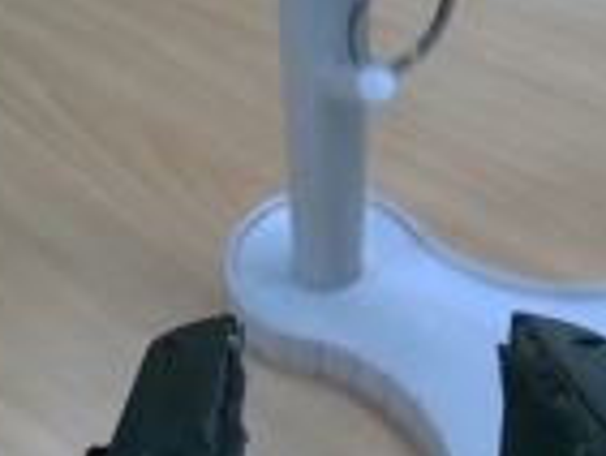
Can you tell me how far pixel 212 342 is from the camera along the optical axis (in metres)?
0.10

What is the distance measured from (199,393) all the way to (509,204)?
22.6 centimetres

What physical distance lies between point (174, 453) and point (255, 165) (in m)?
0.24

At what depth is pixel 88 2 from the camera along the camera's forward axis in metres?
0.39

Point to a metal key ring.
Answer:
[406, 6]

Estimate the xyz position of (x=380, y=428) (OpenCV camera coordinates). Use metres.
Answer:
(0.020, 0.053, 0.242)

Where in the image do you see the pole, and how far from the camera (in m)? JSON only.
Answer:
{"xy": [320, 148], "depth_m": 0.227}

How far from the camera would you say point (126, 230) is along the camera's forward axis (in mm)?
297

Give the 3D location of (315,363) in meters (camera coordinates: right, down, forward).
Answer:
(0.003, 0.037, 0.253)

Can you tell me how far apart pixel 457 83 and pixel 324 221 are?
0.12m

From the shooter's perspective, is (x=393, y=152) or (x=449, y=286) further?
(x=393, y=152)

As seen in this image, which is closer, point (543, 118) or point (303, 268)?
point (303, 268)

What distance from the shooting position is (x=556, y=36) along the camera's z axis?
36.0cm

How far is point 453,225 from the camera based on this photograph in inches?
11.53

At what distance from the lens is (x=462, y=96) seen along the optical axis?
0.34 m

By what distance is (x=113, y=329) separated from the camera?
0.27 metres

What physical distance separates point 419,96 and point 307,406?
0.14 metres

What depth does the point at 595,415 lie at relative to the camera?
82 mm

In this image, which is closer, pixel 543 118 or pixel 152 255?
pixel 152 255
